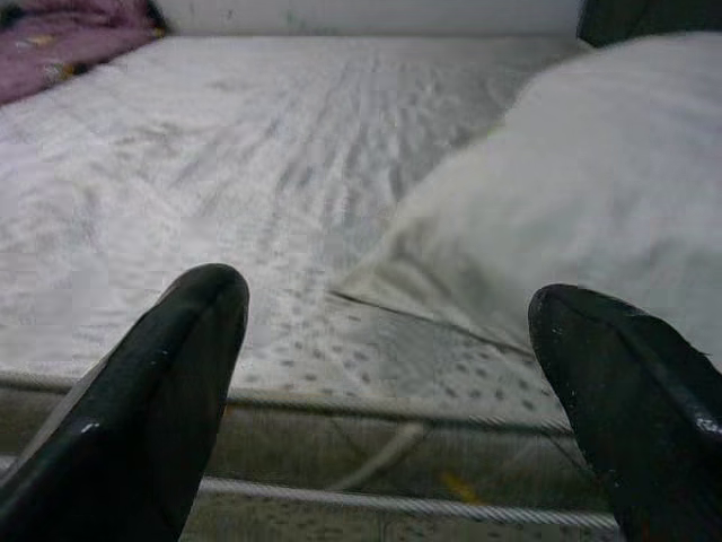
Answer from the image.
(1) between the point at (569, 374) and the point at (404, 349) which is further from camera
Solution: the point at (404, 349)
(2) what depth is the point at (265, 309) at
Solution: about 0.401m
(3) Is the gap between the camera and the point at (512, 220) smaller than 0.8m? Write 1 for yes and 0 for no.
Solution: 1
